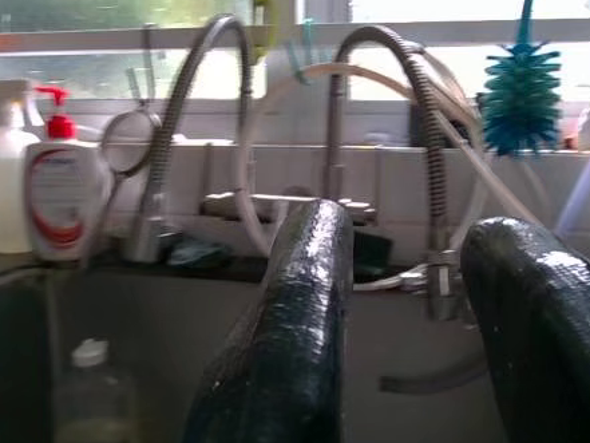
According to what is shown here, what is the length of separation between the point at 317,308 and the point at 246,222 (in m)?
0.47

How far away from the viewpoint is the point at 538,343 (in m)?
0.07

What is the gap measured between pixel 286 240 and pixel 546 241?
0.04m

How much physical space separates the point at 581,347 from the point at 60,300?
0.63m

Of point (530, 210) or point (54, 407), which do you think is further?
point (54, 407)

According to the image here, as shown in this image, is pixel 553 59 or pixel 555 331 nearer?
pixel 555 331

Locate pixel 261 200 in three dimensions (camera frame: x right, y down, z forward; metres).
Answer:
(-0.033, -0.022, 0.545)

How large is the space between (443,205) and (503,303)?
12.73 inches

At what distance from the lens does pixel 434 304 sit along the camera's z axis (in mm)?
392

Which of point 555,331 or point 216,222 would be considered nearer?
point 555,331

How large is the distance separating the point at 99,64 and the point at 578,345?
2.245ft

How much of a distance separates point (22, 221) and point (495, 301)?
0.64m

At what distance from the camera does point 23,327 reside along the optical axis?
581 mm

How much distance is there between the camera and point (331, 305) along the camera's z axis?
0.07 meters

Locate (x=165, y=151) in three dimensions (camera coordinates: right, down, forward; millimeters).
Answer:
(-94, -51, 400)

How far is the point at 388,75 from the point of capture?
493 millimetres

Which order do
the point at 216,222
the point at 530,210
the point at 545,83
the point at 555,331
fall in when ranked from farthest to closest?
the point at 216,222 → the point at 530,210 → the point at 545,83 → the point at 555,331

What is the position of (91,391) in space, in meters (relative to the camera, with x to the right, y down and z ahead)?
(-0.199, 0.167, 0.544)

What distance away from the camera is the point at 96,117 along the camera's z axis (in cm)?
62.6

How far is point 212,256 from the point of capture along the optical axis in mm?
570

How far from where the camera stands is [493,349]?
85 mm

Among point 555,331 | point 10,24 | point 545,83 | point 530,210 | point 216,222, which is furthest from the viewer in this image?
point 10,24

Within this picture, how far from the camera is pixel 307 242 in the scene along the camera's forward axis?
0.08 meters
